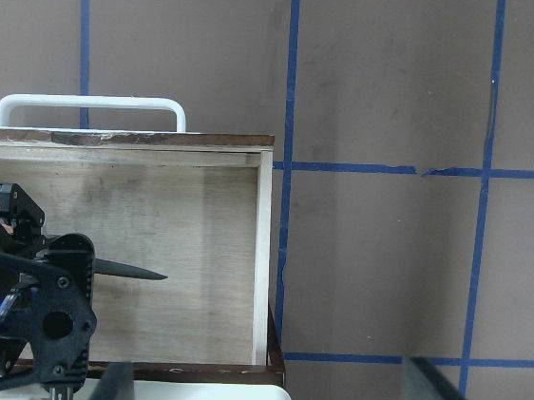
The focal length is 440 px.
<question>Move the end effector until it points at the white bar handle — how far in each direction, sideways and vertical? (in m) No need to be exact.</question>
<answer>left: 0.20 m / up: 0.13 m</answer>
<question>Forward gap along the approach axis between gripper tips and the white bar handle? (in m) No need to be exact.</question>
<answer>about 0.24 m</answer>
